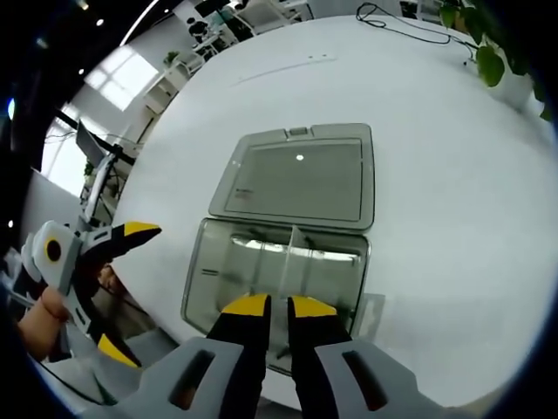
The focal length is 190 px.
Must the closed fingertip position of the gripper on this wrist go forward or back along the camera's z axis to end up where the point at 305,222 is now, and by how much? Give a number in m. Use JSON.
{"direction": "forward", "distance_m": 0.027}

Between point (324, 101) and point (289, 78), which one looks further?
point (289, 78)

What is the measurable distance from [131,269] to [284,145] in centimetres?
42.1

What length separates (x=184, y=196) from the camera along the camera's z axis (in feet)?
0.948

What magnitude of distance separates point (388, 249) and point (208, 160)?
29.4 cm

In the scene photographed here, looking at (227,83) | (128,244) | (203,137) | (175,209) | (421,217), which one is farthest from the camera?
(227,83)

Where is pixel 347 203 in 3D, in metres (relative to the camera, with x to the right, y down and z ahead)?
(0.056, -0.008, 0.146)

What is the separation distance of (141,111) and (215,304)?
5167 mm

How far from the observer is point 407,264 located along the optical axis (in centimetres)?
12.9

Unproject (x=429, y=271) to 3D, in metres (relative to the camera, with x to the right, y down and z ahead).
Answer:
(0.132, 0.051, 0.117)

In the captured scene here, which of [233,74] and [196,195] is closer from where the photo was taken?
[196,195]

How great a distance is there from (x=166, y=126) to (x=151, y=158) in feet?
0.488

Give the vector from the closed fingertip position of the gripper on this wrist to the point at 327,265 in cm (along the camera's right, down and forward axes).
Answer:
(3.9, -1.4, 3.4)

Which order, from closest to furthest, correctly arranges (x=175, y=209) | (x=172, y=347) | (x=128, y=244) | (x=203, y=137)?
(x=128, y=244)
(x=172, y=347)
(x=175, y=209)
(x=203, y=137)

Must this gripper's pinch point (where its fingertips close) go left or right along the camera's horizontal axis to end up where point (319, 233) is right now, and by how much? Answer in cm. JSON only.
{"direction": "right", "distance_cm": 2.6}

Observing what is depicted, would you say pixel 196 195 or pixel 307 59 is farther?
pixel 307 59

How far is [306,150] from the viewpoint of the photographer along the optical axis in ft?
0.619

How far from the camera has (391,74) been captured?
204 millimetres

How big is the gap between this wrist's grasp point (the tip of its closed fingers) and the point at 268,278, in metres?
0.055

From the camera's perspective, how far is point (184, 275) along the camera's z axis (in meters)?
0.229

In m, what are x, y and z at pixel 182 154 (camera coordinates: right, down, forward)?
(-0.213, -0.128, 0.350)

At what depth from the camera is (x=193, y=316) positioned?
0.510ft

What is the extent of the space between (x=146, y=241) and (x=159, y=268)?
0.395 ft

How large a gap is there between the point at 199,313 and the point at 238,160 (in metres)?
0.185

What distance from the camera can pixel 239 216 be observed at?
0.181 metres

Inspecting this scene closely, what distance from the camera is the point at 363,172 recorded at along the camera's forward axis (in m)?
0.149

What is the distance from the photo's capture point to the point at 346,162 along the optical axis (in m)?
0.163
